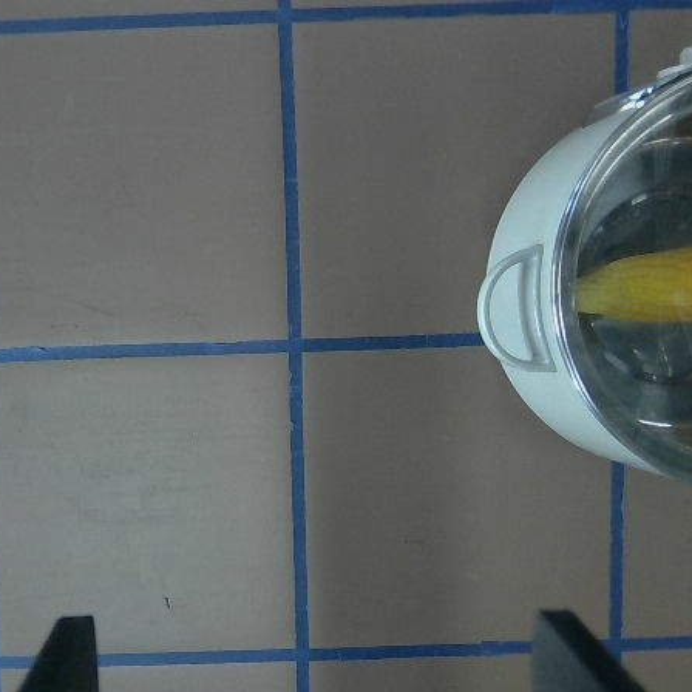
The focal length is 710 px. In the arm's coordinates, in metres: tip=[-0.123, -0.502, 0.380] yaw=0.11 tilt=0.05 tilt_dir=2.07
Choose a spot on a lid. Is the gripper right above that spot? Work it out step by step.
Lid: at (647, 255)
Going straight down, the gripper lands at: (280, 420)
Gap right in the picture ≈ 0.232 m
Gap up in the picture ≈ 0.111 m
Picture right, in the arm's axes = (cos(yaw), sin(yaw)) = (cos(0.11), sin(0.11)) = (0.994, 0.110)
Picture up, in the arm's axes = (-sin(yaw), cos(yaw)) = (-0.110, 0.994)
Move = gap right × picture right + gap up × picture up = 0.232 × (0.994, 0.110) + 0.111 × (-0.110, 0.994) = (0.218, 0.136) m
Goal = tip + move = (-0.123, -0.502) + (0.218, 0.136) = (0.095, -0.366) m
Length of the move = √(0.218² + 0.136²) = 0.257 m
Lined up (within 0.02 m)? 0.257 ≥ 0.02, so no
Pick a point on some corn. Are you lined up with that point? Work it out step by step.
Corn: at (686, 284)
Going straight down, the gripper lands at: (280, 420)
Gap right in the picture ≈ 0.249 m
Gap up in the picture ≈ 0.092 m
Picture right, in the arm's axes = (cos(yaw), sin(yaw)) = (cos(0.11), sin(0.11)) = (0.994, 0.110)
Picture up, in the arm's axes = (-sin(yaw), cos(yaw)) = (-0.110, 0.994)
Move = gap right × picture right + gap up × picture up = 0.249 × (0.994, 0.110) + 0.092 × (-0.110, 0.994) = (0.237, 0.119) m
Goal = tip + move = (-0.123, -0.502) + (0.237, 0.119) = (0.114, -0.383) m
Length of the move = √(0.237² + 0.119²) = 0.265 m
Lined up (within 0.02 m)? 0.265 ≥ 0.02, so no
